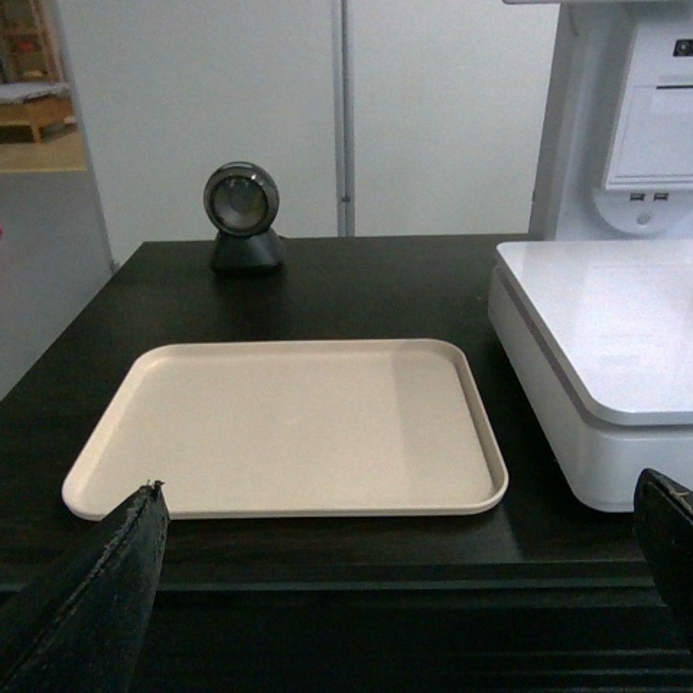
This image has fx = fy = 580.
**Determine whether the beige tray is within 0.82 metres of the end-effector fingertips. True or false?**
true

